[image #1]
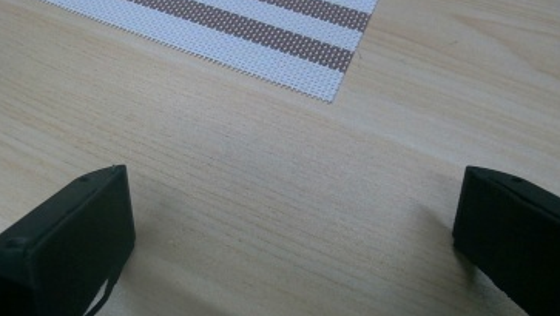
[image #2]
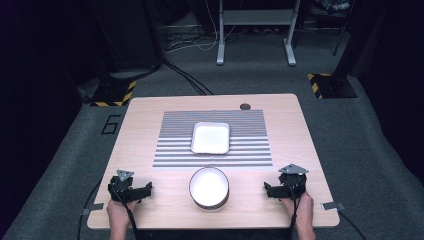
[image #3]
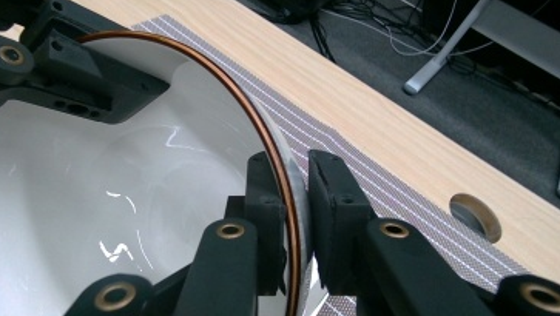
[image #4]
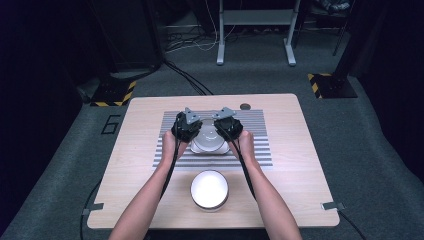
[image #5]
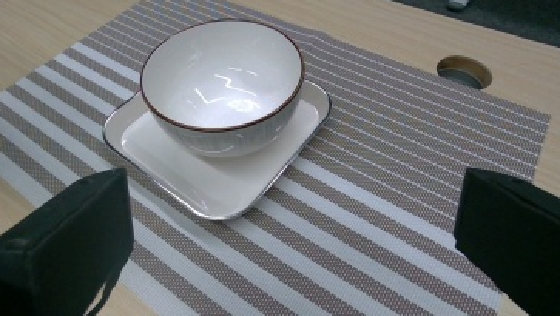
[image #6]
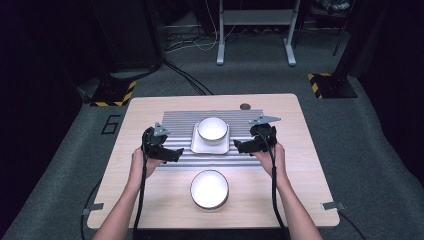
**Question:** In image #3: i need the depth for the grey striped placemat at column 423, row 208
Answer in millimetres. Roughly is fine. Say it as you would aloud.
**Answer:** two hundred ninety-five millimetres

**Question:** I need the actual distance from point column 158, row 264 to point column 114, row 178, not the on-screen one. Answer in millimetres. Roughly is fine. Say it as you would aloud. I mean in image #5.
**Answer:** one hundred sixty-eight millimetres

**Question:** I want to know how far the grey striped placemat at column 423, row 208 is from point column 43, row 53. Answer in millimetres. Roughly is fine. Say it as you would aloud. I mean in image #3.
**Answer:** two hundred eighty-nine millimetres

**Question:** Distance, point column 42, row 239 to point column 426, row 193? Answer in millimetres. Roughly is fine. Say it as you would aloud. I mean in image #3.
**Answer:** two hundred eighty-nine millimetres

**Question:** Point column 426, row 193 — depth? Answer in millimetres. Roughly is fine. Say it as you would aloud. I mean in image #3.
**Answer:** three hundred eight millimetres

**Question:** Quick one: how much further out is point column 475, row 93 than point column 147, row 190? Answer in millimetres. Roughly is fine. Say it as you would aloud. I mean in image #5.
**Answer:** fifty-eight millimetres

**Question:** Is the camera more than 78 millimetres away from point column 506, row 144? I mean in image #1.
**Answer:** yes

